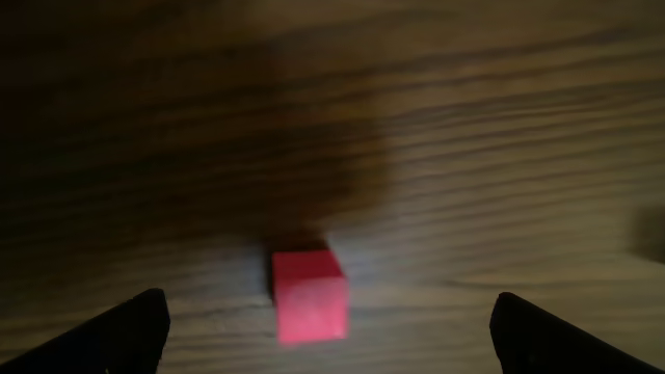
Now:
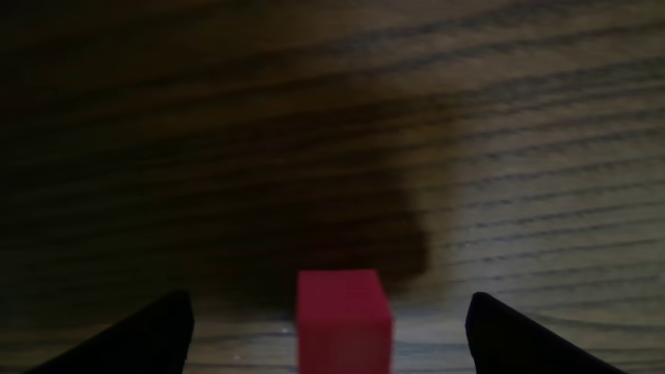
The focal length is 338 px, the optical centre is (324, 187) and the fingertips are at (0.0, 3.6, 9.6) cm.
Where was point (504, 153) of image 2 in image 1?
[420, 159]
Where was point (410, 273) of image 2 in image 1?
[357, 252]
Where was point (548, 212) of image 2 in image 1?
[454, 203]
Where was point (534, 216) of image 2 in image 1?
[445, 206]
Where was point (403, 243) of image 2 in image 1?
[350, 230]
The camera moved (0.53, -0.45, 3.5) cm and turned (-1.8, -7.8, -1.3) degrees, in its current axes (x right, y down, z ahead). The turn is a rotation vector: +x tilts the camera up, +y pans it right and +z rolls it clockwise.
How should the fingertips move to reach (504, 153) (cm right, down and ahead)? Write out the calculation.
In image 1: (420, 159)
Lens distortion: small
Without the rotation = (420, 159) rotated by (1.8, 7.8, 1.3) degrees = (473, 149)
Parallax in x = 473 − 504 = -31 px
Pixels from centre = 473 − 324 = 149 px
Depth = (focal length × move right − pixels from centre × move ahead) ÷ parallax = (338 × 0.53 − 149 × 3.5) ÷ (-31) = (179.14 − 521.5) ÷ (-31) = -342.36 ÷ (-31) = 11.0 cm
Right of the camera = (x − centre x) × depth ÷ focal length = (504 − 324) × 11.0 ÷ 338 = 5.9 cm
Down from the camera = (y − centre y) × depth ÷ focal length = (153 − 187) × 11.0 ÷ 338 = -1.1 cm
Offset = (right, down, depth) − fingertips = (5.9, -1.1, 11.0) − (0.0, 3.6, 9.6) = (5.9, -4.7, 1.4) cm
Between the fingers? no
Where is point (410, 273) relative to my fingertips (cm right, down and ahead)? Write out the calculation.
In image 1: (357, 252)
Lens distortion: small
Without the rotation = (357, 252) rotated by (1.8, 7.8, 1.3) degrees = (403, 244)
Parallax in y = 244 − 273 = -29 px
Pixels from centre = 244 − 187 = 57 px
Depth = (focal length × move down − pixels from centre × move ahead) ÷ parallax = (338 × (-0.45) − 57 × 3.5) ÷ (-29) = (-152.1 − 199.5) ÷ (-29) = -351.6 ÷ (-29) = 12.1 cm
Right of the camera = (x − centre x) × depth ÷ focal length = (410 − 324) × 12.1 ÷ 338 = 3.1 cm
Down from the camera = (y − centre y) × depth ÷ focal length = (273 − 187) × 12.1 ÷ 338 = 3.1 cm
Offset = (right, down, depth) − fingertips = (3.1, 3.1, 12.1) − (0.0, 3.6, 9.6) = (3.1, -0.5, 2.5) cm
Between the fingers? no
